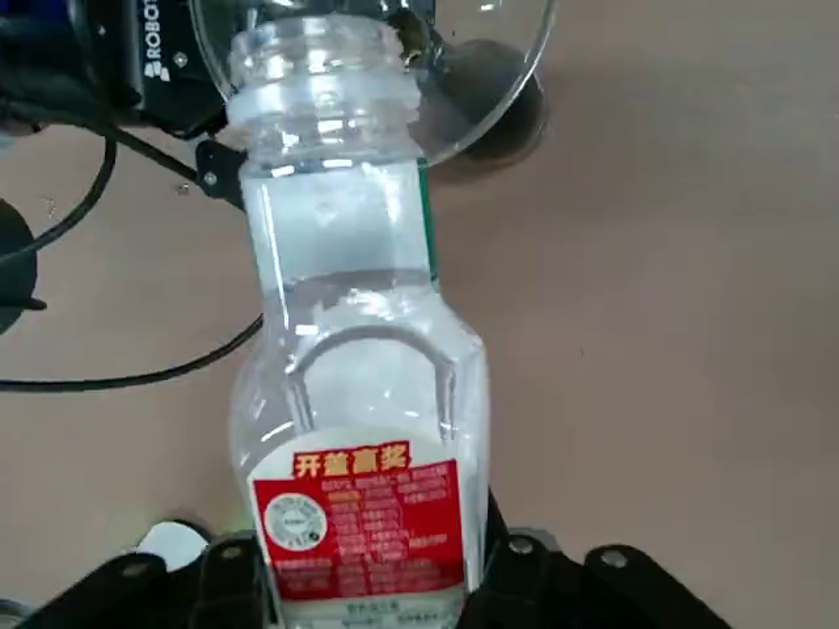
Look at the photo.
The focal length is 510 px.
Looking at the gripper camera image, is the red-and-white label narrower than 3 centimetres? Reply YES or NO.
NO

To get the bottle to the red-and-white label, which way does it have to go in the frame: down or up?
down

